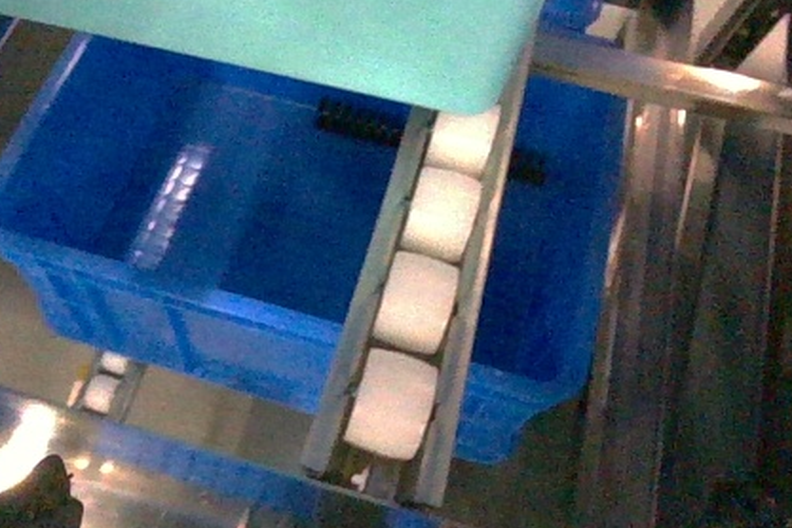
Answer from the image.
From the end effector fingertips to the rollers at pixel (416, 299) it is 5.7 inches.
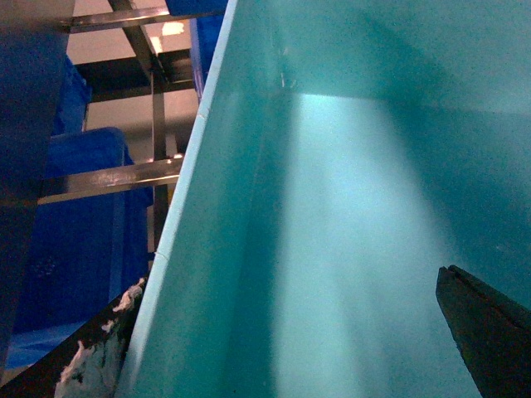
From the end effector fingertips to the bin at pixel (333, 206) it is 4.6 inches.
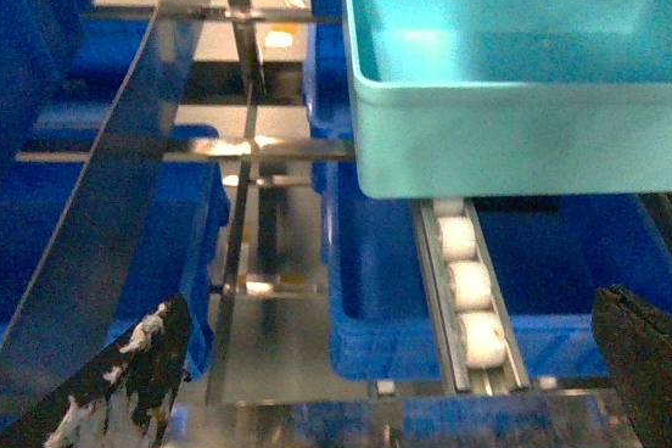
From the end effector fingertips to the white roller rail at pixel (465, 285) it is 8.1 inches.
